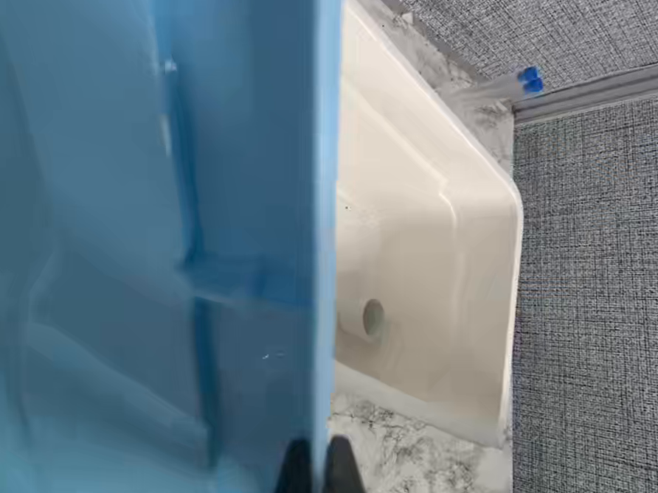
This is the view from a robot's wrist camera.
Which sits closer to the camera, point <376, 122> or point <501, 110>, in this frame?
The nearer one is point <376, 122>.
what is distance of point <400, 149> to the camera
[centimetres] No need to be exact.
That's 47 cm.
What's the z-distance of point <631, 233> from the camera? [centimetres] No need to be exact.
The camera is 83 cm from point <631, 233>.
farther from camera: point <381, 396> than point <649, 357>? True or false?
false
